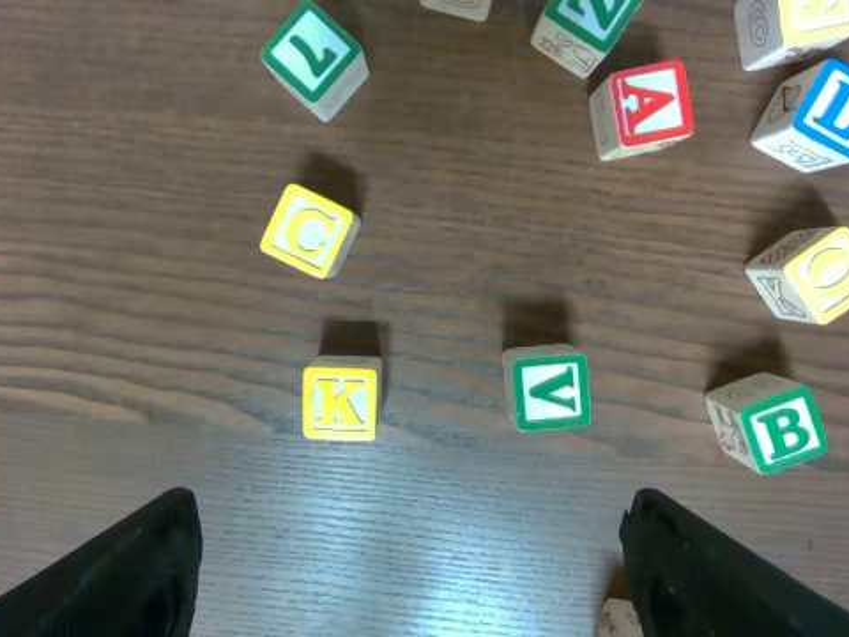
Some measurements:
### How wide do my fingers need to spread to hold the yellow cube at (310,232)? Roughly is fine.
The yellow cube at (310,232) measures 3 cm across.

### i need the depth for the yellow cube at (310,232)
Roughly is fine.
Measured from the camera, the yellow cube at (310,232) is 23 cm away.

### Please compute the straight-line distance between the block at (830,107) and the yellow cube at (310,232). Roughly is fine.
Straight-line distance, the block at (830,107) to the yellow cube at (310,232): 21 cm.

